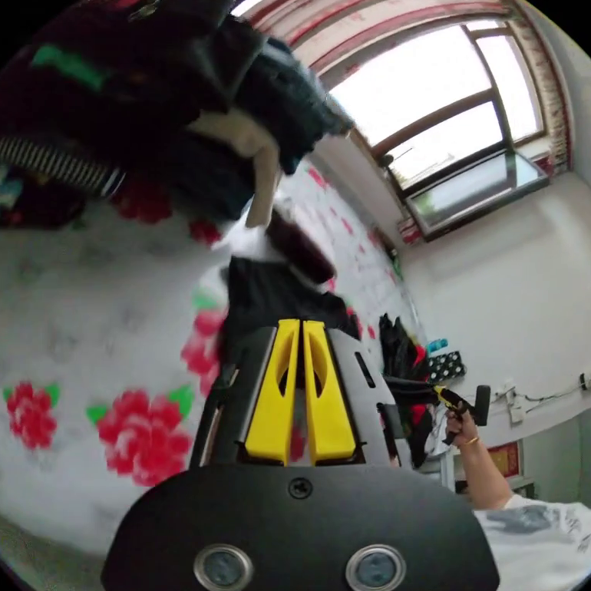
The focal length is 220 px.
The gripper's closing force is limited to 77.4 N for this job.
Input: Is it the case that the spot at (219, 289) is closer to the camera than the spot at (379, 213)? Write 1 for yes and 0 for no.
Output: 1
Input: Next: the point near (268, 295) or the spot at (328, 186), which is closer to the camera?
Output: point near (268, 295)
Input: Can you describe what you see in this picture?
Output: I see a gripper with yellow fingers over a bed with a floral sheet, with clothes piled on it, an open window above, and a person's arm holding another device at the right.
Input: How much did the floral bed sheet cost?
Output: I can't tell the sheet's price from a photo.
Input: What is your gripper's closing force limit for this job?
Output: The closing force limit is 77.4 N.
